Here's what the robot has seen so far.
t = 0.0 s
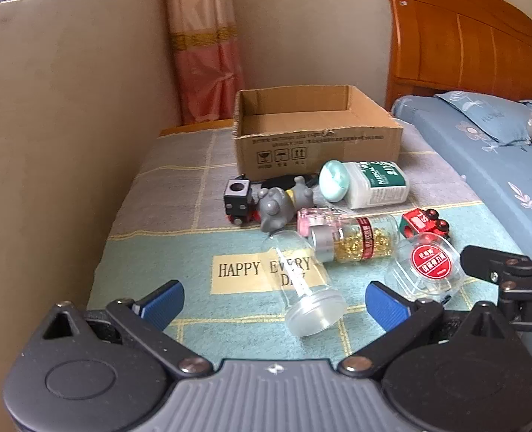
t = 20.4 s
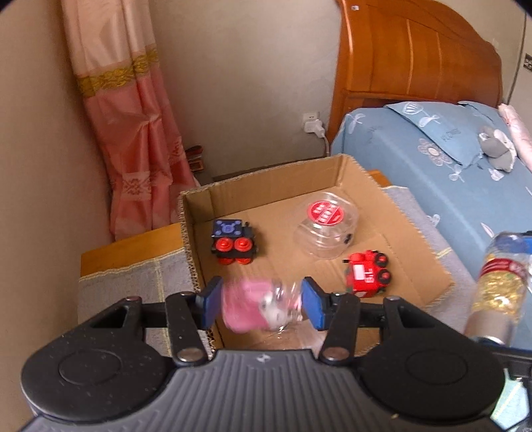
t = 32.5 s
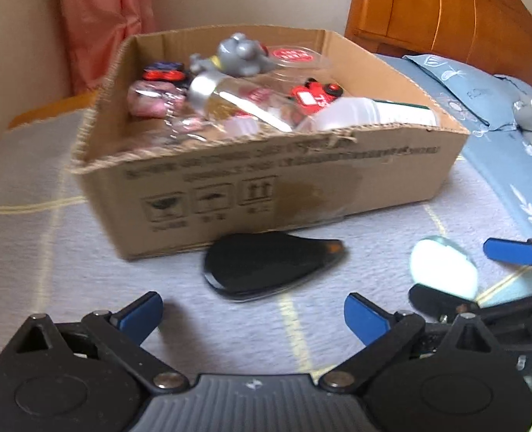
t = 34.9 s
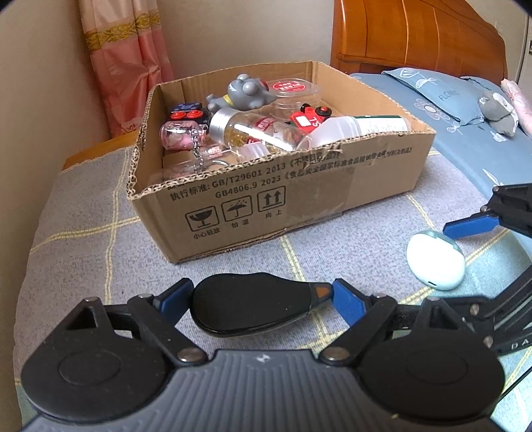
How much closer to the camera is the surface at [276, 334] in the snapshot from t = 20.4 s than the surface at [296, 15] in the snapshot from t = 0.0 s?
751 millimetres

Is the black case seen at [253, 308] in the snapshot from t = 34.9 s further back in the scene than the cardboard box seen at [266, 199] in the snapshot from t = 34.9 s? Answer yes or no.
no

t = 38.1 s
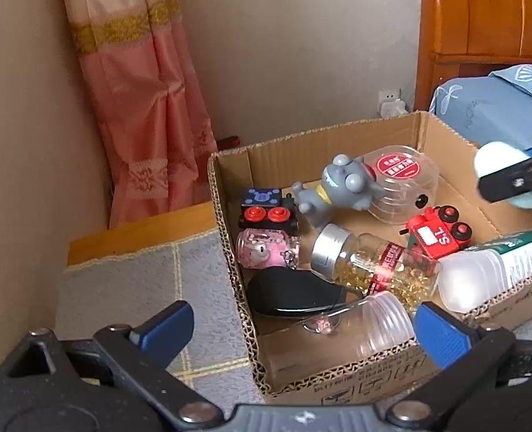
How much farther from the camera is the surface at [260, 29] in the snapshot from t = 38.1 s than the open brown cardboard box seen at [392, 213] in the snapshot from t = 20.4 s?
652 millimetres

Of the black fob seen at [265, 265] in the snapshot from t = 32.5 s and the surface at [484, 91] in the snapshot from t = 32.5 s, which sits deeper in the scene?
the surface at [484, 91] in the snapshot from t = 32.5 s

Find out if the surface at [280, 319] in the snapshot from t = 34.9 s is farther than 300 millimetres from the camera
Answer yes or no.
no

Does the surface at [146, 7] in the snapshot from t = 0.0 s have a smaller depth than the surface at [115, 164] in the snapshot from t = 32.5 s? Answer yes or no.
no

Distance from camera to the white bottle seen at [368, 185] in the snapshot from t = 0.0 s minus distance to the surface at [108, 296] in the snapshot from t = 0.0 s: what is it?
55 millimetres

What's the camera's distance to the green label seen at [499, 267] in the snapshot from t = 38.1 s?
200 millimetres

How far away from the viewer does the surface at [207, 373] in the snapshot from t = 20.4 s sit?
53 millimetres

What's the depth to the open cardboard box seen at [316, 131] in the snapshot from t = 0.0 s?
364 millimetres

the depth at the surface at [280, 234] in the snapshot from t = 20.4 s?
331 millimetres

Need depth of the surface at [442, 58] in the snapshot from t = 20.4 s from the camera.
814 millimetres

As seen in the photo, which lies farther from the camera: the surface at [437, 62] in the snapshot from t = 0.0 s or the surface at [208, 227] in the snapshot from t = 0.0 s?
the surface at [437, 62] in the snapshot from t = 0.0 s

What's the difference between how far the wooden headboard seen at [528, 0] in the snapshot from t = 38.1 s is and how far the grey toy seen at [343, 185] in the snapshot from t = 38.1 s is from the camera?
499 millimetres

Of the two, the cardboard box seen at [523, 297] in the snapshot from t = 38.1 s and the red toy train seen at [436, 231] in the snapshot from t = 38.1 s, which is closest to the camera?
the cardboard box

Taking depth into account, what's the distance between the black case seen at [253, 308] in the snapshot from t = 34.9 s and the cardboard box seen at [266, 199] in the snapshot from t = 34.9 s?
72 millimetres

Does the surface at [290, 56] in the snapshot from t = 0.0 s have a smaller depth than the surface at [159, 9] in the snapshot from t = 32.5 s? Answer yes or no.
no

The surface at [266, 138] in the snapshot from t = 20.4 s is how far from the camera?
1121 millimetres

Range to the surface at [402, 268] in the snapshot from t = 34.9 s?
181 millimetres

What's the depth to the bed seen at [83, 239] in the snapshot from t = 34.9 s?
203 millimetres

